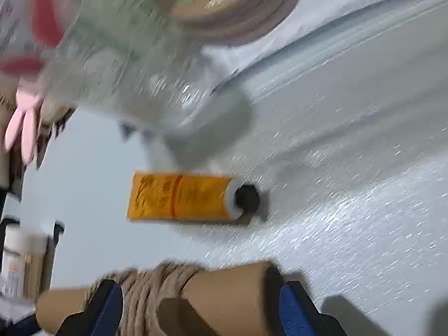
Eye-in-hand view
Operator: Width across the orange tube at (184,195), please. Answer in cm. Number only.
Robot: 2.7
Operator: So how far away from us is the orange tube at (184,195) in this picture? Answer in cm. Number only.
Robot: 17.4
